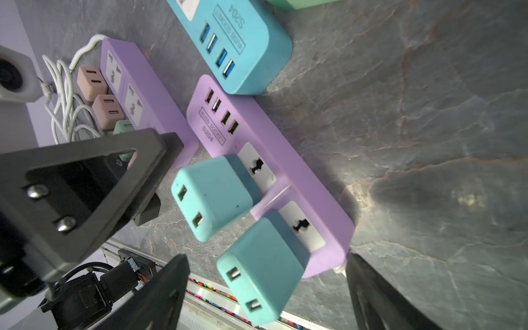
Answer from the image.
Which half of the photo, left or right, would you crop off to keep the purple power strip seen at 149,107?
Right.
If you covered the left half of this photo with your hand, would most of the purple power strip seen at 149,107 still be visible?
No.
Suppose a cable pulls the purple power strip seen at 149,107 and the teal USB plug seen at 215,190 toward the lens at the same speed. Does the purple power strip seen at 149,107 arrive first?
No.
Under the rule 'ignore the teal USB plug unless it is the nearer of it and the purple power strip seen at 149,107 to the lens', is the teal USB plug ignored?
No.
